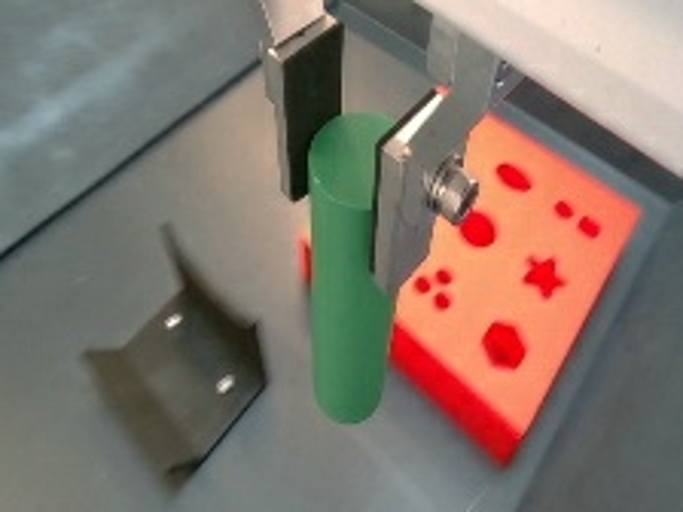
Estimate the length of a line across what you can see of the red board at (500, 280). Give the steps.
Actual size ~ 23.6 cm
Opposite edges: (438, 400), (564, 160)
Apparent size = sqrt((564 - 438)**2 + (400 - 160)**2) = 271 px
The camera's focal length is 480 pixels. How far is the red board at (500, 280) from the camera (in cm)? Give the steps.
Depth = focal length * actual size / apparent size = 480 * 23.6 / 271 = 41.8 cm
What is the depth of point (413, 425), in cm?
41.1
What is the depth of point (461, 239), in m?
0.436
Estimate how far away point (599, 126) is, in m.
0.537
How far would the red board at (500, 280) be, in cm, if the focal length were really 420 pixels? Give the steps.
Depth = focal length * actual size / apparent size = 420 * 23.6 / 271 = 36.6 cm
